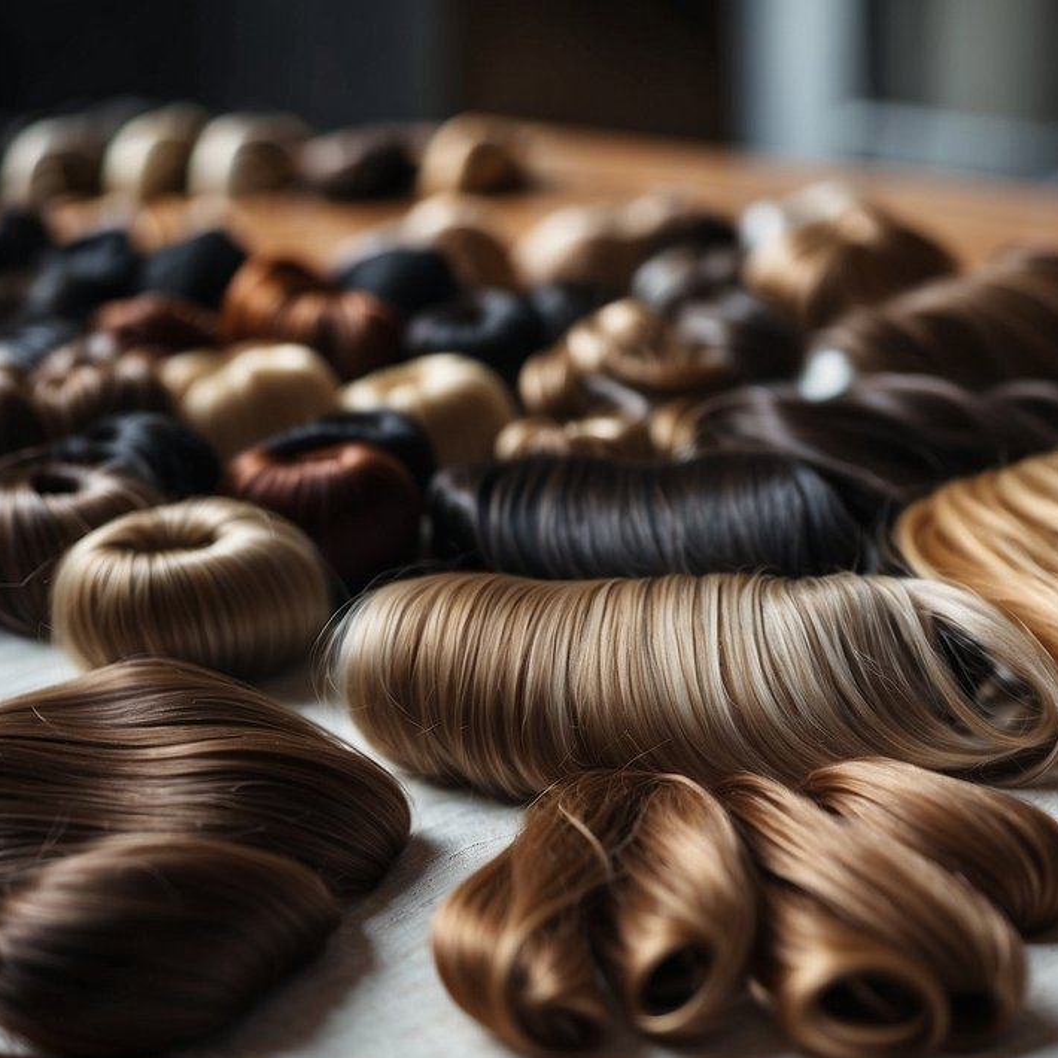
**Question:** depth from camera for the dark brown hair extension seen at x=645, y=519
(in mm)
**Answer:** 828 millimeters

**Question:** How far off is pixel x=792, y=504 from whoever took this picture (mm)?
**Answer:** 826 millimeters

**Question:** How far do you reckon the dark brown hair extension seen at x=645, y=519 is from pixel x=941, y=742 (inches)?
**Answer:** 5.3 inches

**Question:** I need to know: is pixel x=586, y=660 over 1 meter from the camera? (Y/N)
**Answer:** N

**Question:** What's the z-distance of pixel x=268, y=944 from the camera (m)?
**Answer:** 0.660 meters

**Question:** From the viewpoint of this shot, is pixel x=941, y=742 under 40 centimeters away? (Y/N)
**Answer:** N

